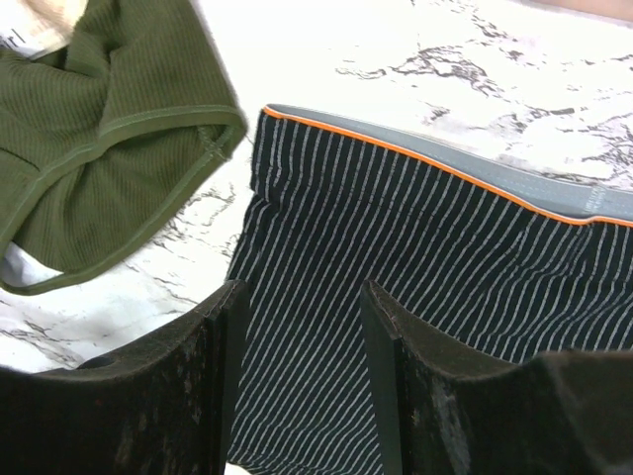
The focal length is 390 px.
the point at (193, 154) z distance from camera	0.185m
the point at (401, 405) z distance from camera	0.075m
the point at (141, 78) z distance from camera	0.156m
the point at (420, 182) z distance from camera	0.173m
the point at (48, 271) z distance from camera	0.225m
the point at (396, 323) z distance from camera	0.098m
